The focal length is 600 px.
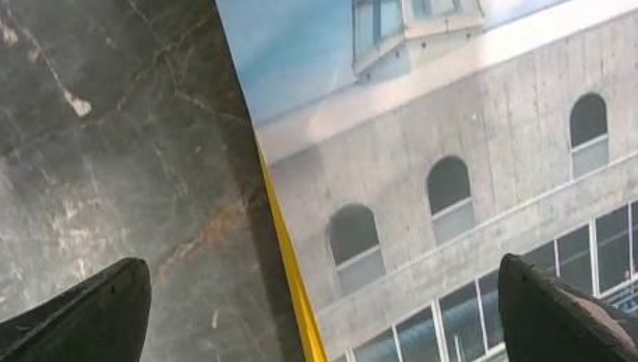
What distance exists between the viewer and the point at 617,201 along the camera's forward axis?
0.233 meters

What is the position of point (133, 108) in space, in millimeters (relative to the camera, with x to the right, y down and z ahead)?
(-53, -21, 175)

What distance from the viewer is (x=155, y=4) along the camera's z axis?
0.547ft

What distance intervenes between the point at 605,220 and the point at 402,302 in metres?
0.092

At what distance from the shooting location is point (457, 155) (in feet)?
0.648

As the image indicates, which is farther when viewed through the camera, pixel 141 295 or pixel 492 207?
pixel 492 207

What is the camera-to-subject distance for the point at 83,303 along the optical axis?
111 millimetres

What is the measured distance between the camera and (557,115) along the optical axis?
0.209 metres

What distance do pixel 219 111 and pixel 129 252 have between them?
0.053 meters

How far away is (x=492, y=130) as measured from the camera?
0.656 ft

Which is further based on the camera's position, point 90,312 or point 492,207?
point 492,207

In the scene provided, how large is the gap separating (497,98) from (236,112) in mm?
84

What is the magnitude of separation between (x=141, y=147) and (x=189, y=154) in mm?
14

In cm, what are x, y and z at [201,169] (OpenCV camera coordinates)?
(-3.6, -0.3, 18.8)

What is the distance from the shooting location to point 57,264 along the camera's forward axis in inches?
7.28

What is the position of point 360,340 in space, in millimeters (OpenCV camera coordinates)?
(14, 54, 205)

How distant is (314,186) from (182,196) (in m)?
0.043

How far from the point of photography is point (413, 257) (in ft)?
0.666

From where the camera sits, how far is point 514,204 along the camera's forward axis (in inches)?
8.41

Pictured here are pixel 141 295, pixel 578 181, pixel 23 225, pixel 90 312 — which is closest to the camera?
pixel 90 312

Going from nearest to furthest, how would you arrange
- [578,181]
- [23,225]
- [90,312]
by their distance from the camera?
[90,312] < [23,225] < [578,181]

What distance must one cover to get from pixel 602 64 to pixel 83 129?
17.2cm

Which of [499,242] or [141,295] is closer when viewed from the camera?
[141,295]
